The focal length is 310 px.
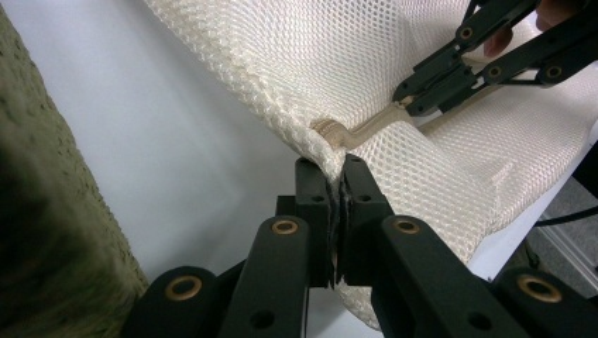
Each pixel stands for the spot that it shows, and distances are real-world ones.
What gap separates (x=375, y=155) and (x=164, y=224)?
9.9 cm

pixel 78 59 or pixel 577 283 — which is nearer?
pixel 78 59

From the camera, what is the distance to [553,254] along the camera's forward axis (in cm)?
102.7

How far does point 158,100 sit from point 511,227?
0.21 metres

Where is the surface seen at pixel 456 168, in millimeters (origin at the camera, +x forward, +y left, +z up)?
(164, -86, 0)

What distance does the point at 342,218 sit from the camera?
0.281ft

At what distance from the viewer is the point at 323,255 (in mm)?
79

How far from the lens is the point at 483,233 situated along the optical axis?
0.14m

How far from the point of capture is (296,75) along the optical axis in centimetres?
16.9

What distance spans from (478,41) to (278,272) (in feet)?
0.52

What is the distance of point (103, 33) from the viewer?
165 millimetres

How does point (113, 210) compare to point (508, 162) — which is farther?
point (508, 162)

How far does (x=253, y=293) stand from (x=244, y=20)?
0.14 m

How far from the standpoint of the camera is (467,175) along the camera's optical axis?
163mm

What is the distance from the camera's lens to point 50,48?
150mm

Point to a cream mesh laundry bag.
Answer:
[394, 78]

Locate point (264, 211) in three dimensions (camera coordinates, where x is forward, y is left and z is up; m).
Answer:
(0.141, 0.015, -0.020)

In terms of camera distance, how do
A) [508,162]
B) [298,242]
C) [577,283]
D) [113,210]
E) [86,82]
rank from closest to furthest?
[298,242] → [113,210] → [86,82] → [508,162] → [577,283]
